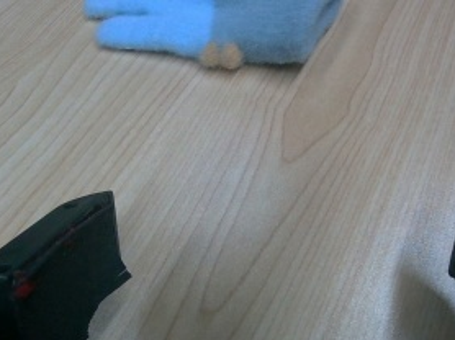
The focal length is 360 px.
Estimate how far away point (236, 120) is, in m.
0.140
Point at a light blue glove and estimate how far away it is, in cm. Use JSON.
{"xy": [226, 33], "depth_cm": 15.0}
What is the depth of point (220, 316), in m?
0.101
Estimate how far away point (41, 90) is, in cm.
15.8
